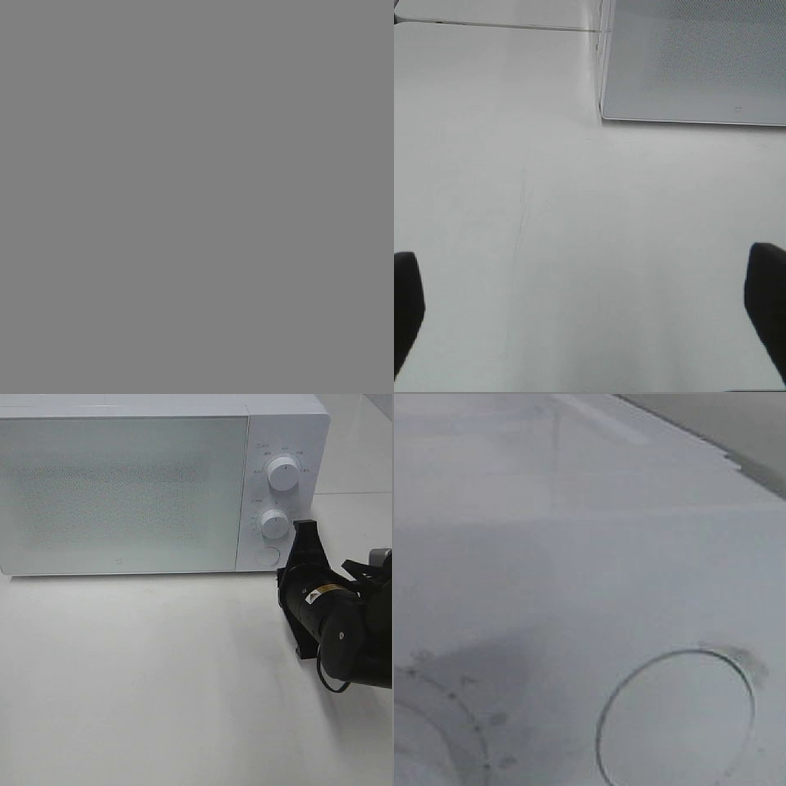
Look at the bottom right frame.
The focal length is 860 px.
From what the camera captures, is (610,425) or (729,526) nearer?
(729,526)

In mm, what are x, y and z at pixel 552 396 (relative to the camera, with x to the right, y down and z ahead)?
(-11, -60, 278)

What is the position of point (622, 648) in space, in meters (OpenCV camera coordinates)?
(0.006, 0.011, 0.165)

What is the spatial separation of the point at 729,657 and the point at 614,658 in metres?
0.025

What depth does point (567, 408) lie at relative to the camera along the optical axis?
25.8 centimetres

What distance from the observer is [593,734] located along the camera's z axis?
0.556ft

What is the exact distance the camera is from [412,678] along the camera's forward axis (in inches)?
6.07

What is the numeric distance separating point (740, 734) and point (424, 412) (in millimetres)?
122

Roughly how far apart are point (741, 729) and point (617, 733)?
2.9 cm

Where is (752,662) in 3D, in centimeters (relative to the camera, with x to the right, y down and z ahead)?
(3.3, 1.5, 17.6)

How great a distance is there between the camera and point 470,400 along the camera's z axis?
261 mm

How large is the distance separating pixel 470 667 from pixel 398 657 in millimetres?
12

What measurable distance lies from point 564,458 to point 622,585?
0.045 metres

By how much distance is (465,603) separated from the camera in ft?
0.502

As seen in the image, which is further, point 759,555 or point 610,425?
point 610,425

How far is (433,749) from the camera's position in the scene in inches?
5.84

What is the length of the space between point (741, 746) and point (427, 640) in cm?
7.1

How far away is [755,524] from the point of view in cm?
16.7

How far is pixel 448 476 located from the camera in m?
0.176

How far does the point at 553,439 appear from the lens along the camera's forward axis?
8.44 inches
